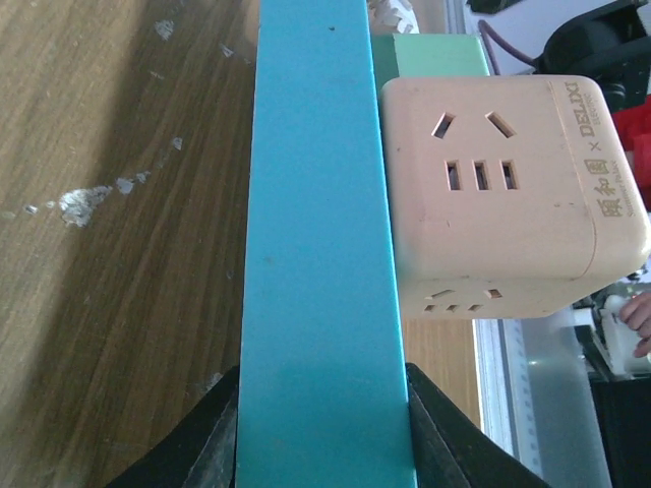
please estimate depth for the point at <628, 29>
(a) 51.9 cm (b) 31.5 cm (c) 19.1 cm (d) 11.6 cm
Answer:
(b)
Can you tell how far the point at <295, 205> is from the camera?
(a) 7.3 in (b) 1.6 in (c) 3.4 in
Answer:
(c)
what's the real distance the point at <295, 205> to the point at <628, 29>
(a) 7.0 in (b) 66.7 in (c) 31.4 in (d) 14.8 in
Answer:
(d)
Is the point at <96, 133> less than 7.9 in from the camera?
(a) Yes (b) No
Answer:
(a)
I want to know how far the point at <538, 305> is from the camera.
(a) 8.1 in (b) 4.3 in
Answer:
(b)
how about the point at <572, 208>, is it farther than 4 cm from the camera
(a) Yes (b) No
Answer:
(a)
